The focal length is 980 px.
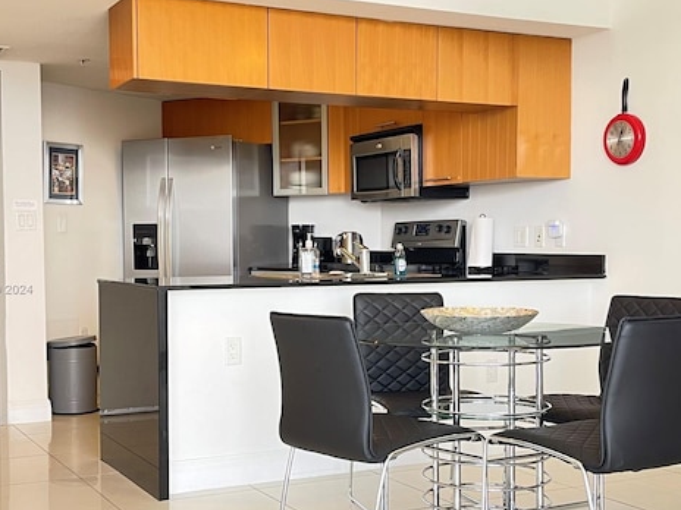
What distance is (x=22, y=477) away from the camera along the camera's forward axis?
4.56 meters

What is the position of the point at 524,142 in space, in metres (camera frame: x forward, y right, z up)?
(5.39, 1.00, 0.61)

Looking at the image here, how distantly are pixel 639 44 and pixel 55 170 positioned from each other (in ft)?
13.3

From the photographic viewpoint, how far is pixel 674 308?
12.8 feet

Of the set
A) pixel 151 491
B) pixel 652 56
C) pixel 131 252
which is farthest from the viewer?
pixel 131 252

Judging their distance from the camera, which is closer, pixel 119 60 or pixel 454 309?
pixel 454 309

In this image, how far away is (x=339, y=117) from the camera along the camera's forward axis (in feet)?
22.7

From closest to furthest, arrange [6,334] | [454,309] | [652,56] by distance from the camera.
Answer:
[454,309] → [652,56] → [6,334]

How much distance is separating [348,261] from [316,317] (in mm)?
3352

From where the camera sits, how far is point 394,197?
6373mm

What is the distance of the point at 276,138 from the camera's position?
709 centimetres

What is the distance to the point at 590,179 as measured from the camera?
5.35 meters

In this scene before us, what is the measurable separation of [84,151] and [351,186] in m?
1.98

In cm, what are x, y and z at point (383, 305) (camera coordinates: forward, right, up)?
(425, 19, -22)

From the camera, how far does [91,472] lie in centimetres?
463

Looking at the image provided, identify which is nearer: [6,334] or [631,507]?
[631,507]

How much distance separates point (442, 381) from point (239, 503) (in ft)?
3.31

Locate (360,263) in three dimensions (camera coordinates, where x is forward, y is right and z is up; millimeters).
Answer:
(6097, 122, -51)

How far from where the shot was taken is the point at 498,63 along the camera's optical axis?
17.4 ft

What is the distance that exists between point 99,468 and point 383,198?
8.88 ft

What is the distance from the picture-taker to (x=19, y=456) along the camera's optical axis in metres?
5.01

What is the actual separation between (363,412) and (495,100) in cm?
276

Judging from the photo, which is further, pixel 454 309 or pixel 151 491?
pixel 151 491
